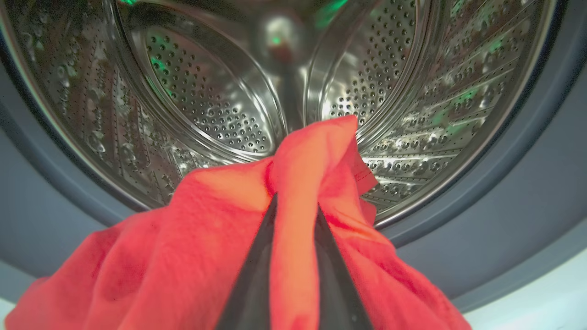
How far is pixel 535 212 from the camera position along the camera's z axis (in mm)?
128

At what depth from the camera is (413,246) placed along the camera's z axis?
0.614ft

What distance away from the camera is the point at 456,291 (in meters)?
0.147

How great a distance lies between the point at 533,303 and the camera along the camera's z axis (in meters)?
0.143

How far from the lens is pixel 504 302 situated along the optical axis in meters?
0.145

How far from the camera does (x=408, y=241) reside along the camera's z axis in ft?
0.643

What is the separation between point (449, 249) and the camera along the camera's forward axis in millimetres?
164

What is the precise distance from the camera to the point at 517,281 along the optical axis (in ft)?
0.413

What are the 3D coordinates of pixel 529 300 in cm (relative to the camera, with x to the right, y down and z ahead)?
(15.9, 8.4, 14.2)

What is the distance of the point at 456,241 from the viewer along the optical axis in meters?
0.164
